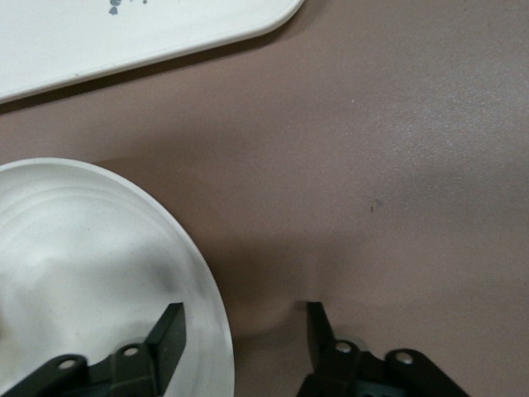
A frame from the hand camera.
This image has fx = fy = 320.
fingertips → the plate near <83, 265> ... 9 cm.
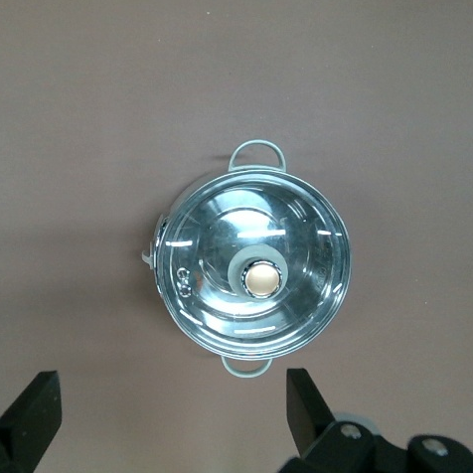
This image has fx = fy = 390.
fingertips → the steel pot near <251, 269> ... 26 cm.
